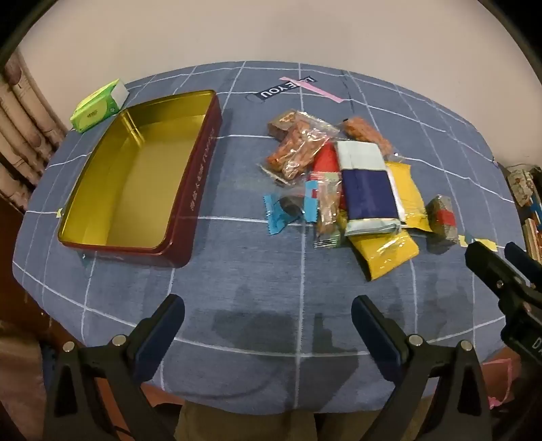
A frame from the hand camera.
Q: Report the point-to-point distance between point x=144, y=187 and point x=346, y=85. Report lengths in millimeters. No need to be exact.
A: 408 mm
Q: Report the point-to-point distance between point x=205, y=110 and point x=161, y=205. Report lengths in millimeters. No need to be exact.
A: 163 mm
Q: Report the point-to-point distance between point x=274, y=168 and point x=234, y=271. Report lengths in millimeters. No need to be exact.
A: 121 mm
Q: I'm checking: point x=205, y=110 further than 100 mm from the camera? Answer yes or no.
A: Yes
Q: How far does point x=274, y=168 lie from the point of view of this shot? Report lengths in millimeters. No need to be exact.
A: 226 mm
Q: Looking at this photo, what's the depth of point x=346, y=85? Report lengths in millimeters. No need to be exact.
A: 320 mm
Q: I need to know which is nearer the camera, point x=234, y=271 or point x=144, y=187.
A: Point x=234, y=271
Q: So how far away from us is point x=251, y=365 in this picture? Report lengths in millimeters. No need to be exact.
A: 155 mm
